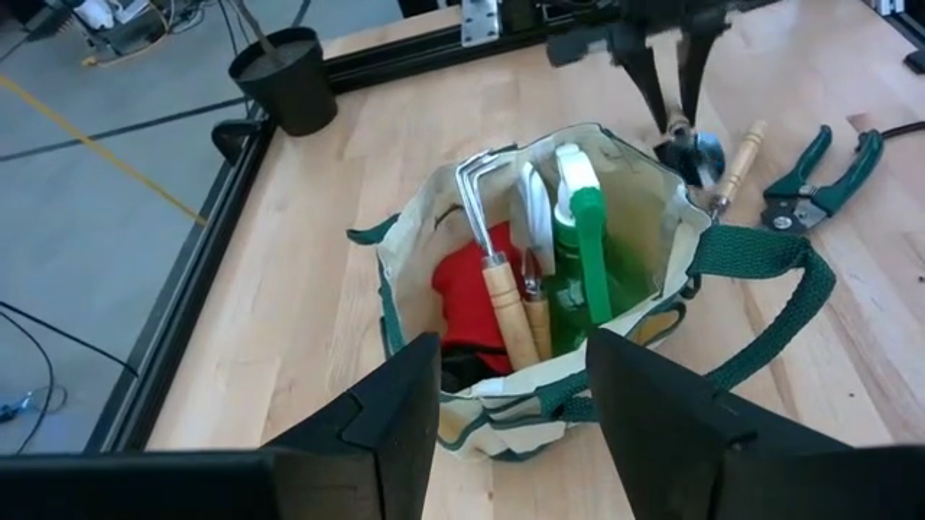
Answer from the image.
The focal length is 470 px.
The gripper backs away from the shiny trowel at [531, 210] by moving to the left.
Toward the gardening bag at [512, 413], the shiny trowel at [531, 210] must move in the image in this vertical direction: down.
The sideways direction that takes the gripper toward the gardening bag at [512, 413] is right.
